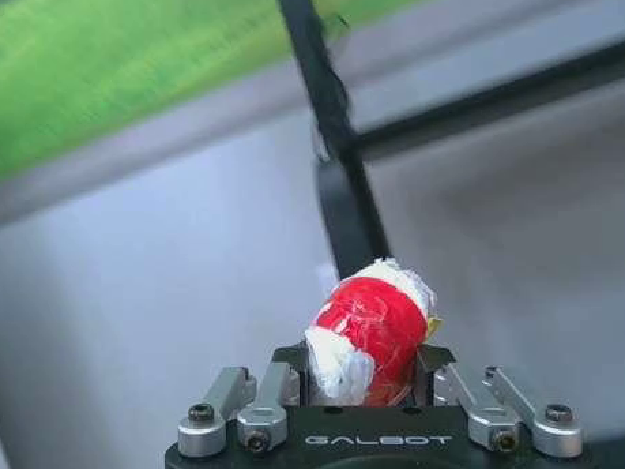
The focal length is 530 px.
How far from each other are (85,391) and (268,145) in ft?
2.050

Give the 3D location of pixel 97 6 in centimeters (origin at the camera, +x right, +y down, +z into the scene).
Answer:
(-38.1, -40.5, 95.5)

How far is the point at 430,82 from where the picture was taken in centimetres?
80.8

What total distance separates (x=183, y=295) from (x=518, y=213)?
594 mm

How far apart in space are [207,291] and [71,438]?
18.05 inches

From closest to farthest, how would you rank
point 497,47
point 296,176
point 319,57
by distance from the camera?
point 319,57
point 497,47
point 296,176

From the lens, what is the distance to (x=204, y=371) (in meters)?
0.985

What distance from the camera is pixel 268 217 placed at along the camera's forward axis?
2.993 feet

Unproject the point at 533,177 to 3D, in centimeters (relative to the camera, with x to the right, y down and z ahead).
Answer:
(33.0, -8.5, 78.1)

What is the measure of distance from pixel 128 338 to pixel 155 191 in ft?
0.952

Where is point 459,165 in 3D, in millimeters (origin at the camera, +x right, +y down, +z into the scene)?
(226, -106, 810)

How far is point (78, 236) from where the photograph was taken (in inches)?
40.51

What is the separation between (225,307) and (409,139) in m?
0.515

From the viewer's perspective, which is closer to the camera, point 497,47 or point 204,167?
point 497,47

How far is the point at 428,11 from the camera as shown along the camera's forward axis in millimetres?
795

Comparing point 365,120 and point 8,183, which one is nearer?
point 365,120

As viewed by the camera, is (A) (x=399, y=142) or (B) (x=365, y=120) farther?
(B) (x=365, y=120)

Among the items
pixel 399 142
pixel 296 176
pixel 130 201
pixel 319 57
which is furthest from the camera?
pixel 130 201

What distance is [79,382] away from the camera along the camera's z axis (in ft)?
3.525

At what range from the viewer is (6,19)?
101.3cm

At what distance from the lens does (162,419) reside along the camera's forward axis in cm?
102.7

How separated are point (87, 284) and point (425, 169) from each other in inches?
26.48

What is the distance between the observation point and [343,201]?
1.972 ft
